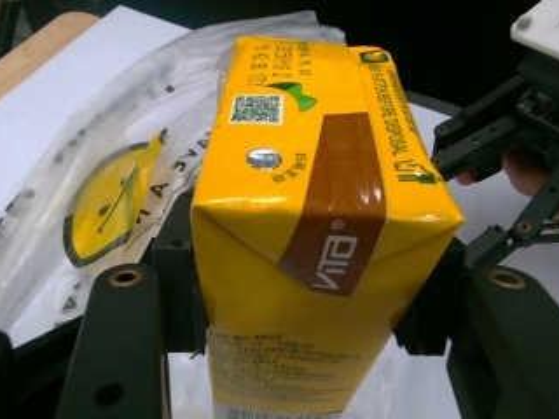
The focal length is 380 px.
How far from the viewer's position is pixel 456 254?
7.8 centimetres

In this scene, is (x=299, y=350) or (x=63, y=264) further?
(x=63, y=264)

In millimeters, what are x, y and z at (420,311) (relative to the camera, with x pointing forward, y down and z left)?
(82, 21, -29)

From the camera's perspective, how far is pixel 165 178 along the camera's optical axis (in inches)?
11.26

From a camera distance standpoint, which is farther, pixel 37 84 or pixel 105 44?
pixel 105 44

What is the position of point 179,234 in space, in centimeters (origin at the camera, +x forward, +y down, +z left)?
(7.9, 0.5, 2.1)

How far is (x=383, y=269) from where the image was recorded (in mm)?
69

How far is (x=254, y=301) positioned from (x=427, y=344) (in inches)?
1.58

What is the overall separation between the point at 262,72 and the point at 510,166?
22.8 cm

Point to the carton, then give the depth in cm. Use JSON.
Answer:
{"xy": [313, 236], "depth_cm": 6.2}

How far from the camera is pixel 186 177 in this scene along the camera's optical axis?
0.941ft

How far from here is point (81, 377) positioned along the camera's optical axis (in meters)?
0.049

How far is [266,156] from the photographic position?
2.61 inches

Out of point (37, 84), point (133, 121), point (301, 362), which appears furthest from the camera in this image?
point (37, 84)

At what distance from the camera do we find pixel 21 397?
5.8 centimetres

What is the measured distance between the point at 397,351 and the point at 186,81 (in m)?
0.256

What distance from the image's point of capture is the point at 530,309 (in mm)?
65
